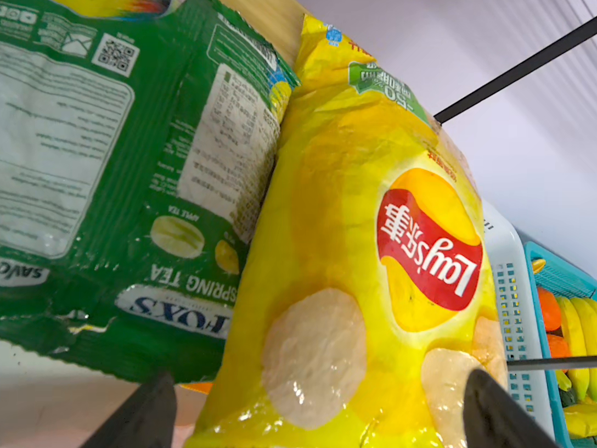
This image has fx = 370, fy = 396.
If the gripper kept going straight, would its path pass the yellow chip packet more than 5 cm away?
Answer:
no
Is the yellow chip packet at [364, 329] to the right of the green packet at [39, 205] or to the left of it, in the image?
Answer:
right
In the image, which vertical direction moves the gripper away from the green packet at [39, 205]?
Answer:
down
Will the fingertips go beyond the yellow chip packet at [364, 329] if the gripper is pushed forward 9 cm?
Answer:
yes
